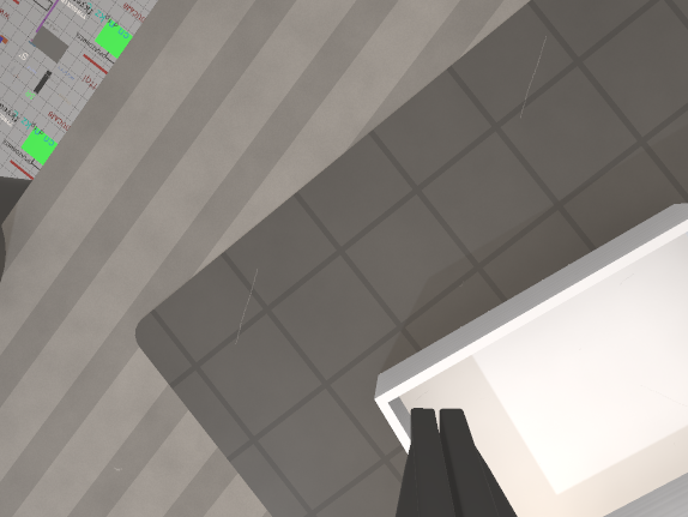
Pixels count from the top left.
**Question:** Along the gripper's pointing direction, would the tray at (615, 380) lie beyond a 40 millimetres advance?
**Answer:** Yes

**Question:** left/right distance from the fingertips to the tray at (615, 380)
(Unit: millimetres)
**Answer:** It comes to 99 millimetres to the right.

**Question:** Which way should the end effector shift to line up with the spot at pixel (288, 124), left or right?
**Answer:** left

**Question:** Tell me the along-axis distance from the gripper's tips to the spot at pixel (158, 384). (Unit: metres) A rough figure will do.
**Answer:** Roughly 0.10 metres ahead of the tips.

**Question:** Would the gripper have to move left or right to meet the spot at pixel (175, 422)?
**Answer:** Left, no doubt.

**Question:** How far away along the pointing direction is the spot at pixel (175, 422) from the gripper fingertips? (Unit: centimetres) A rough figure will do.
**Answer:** About 10 centimetres, forward only.

